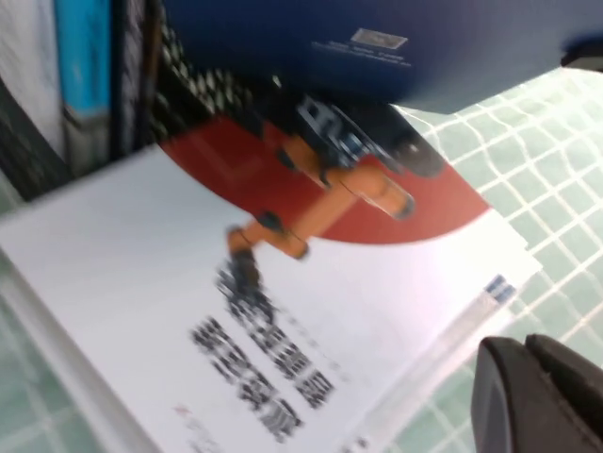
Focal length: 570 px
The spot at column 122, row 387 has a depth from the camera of 11.7 inches.
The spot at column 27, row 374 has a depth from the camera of 14.5 inches.
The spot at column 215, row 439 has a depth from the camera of 11.6 inches.
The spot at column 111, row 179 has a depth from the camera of 14.0 inches.
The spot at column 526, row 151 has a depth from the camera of 24.8 inches.
